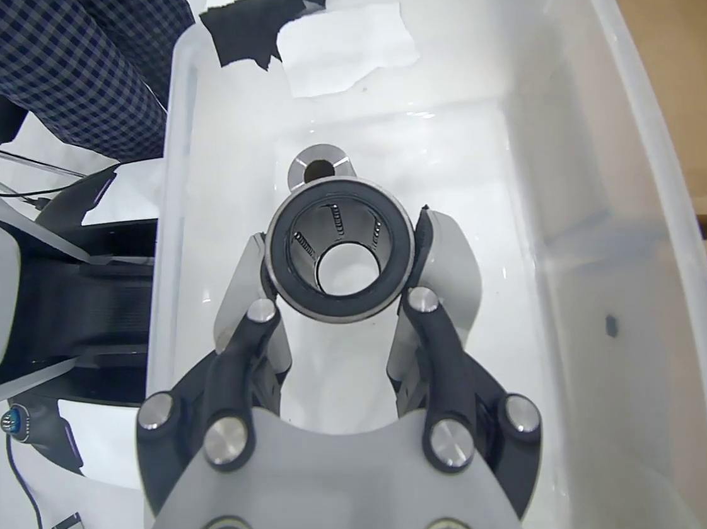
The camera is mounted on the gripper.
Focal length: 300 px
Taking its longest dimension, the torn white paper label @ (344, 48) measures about 7.0 centimetres.
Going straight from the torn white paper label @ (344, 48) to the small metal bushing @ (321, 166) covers 6.5 centimetres.
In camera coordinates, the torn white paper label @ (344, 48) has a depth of 16.0 centimetres.
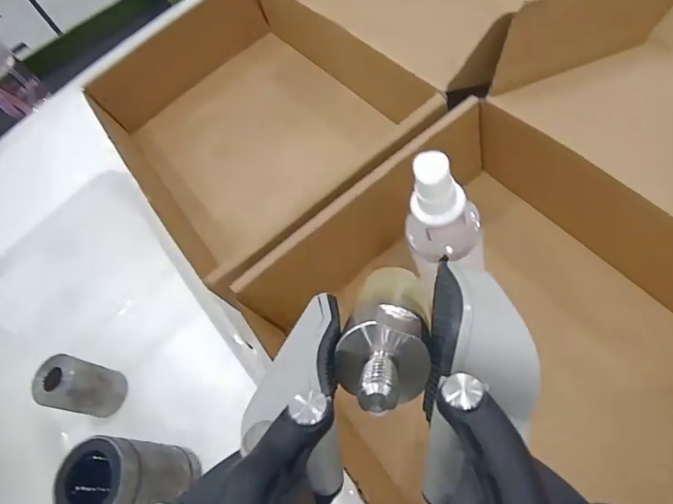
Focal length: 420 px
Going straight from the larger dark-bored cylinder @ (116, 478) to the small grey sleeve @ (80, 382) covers 10.5 centimetres.
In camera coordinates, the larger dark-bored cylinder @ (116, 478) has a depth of 22.6 centimetres.
